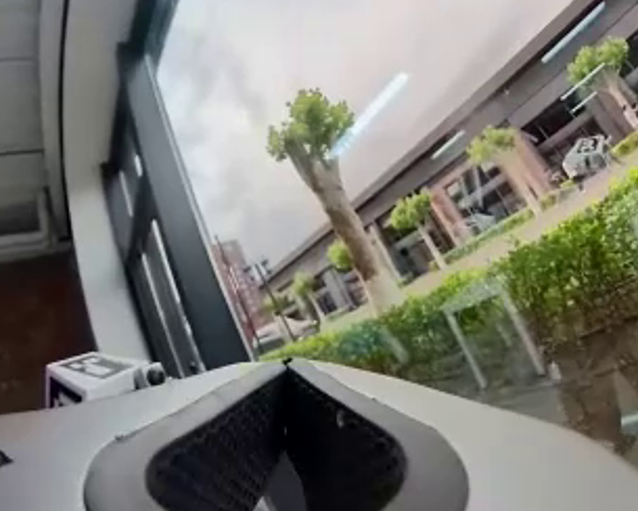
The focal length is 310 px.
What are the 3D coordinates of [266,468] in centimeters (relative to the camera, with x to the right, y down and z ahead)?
(-1.6, 7.1, 9.6)

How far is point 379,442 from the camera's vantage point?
0.072 meters

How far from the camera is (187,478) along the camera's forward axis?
0.216ft

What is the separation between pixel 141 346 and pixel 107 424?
5.169ft

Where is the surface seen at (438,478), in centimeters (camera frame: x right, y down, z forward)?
(2.4, 4.5, 5.7)

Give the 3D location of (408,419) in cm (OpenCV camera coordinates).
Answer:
(2.2, 4.0, 7.4)

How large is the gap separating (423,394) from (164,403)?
0.227ft

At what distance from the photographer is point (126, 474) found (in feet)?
0.166

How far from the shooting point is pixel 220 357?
2.569ft

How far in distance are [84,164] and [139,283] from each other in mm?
767

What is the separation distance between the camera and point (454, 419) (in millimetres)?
72

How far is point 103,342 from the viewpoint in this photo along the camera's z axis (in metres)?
1.275

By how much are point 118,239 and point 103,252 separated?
9.9 cm

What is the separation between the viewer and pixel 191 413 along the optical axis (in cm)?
7.3

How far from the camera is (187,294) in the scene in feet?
2.561

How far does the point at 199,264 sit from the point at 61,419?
800 millimetres

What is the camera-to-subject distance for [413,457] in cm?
6.2

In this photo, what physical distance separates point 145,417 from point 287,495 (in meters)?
0.908
